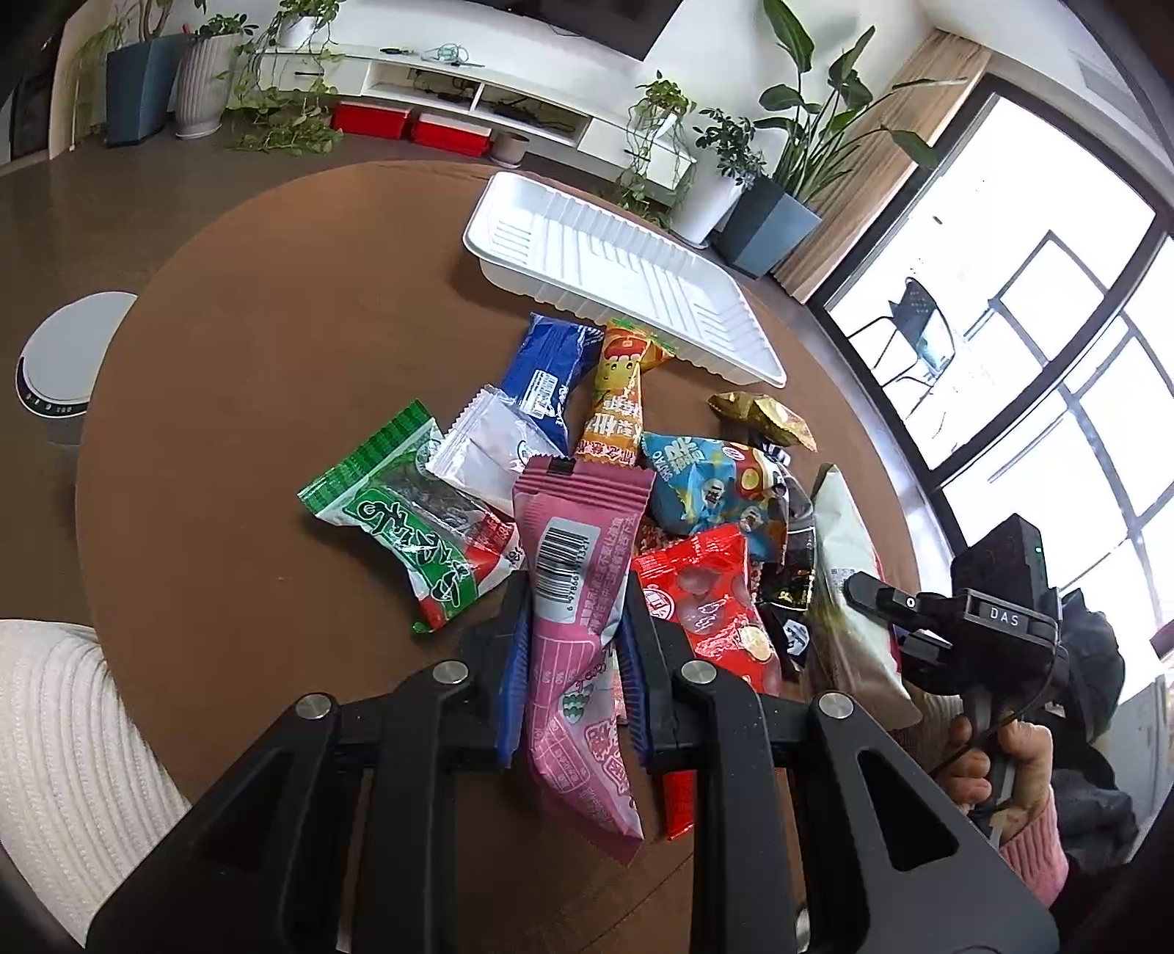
1. If the robot picked up the barcode and set it down at the white ribbed plastic tray at (615,272), would the object move farther from the camera or closer to the camera?
farther
2. Does the white ribbed plastic tray at (615,272) need to move down or up in the image so that it reaches the barcode?
down
